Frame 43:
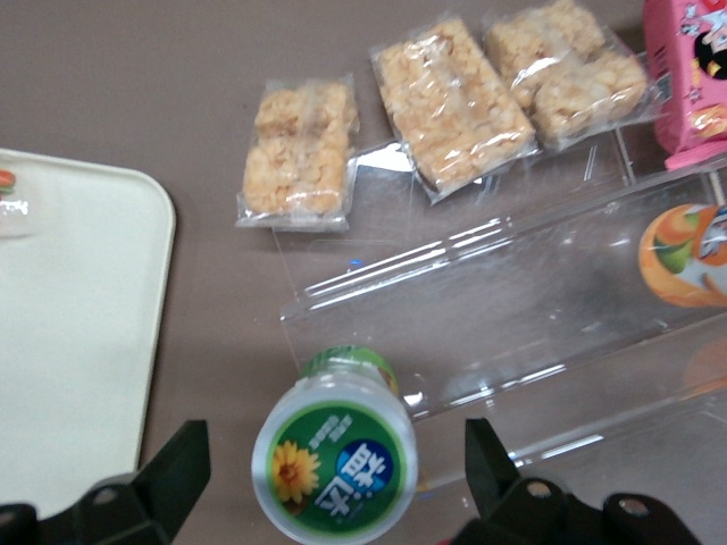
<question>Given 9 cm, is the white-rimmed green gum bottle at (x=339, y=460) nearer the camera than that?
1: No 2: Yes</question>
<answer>1: No</answer>
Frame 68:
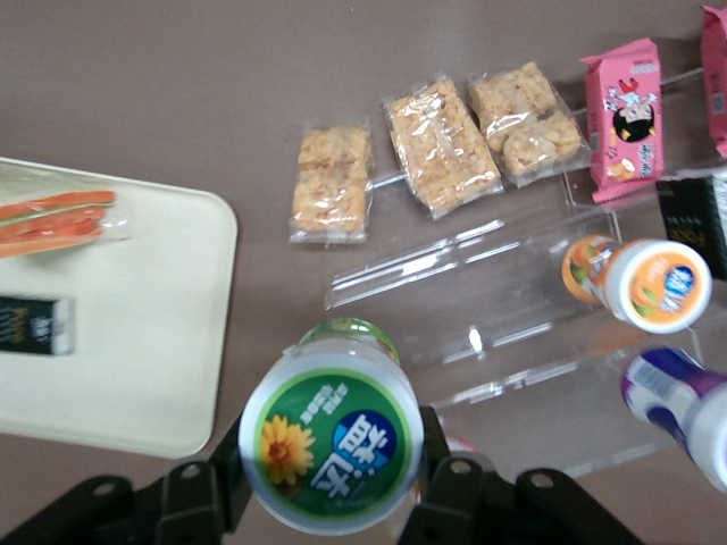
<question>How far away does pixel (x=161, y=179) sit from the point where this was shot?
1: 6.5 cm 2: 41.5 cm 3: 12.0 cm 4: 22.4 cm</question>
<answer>2: 41.5 cm</answer>
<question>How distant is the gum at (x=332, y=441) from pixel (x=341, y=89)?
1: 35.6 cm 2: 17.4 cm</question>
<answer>1: 35.6 cm</answer>
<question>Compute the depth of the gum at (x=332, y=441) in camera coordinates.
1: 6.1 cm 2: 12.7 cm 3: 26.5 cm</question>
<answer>2: 12.7 cm</answer>
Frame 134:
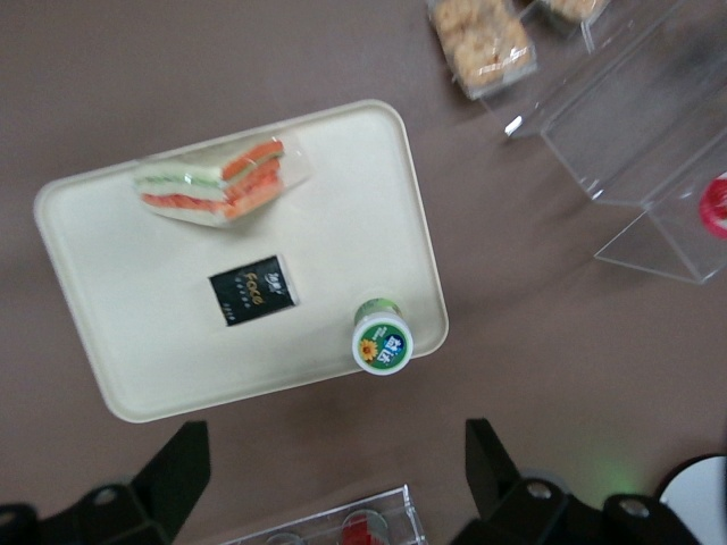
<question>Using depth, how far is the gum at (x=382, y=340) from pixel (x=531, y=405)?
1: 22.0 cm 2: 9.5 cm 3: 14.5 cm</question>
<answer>1: 22.0 cm</answer>
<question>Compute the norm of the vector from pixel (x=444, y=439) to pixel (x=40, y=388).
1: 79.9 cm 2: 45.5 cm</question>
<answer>2: 45.5 cm</answer>
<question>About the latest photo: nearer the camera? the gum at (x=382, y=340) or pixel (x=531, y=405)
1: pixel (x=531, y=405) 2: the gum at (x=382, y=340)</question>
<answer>2: the gum at (x=382, y=340)</answer>
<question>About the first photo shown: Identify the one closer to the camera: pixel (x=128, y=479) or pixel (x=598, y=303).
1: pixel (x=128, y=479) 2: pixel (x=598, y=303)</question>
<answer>1: pixel (x=128, y=479)</answer>
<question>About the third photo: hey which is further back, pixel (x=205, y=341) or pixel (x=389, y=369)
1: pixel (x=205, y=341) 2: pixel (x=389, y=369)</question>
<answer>1: pixel (x=205, y=341)</answer>
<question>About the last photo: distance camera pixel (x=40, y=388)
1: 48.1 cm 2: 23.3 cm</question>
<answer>1: 48.1 cm</answer>
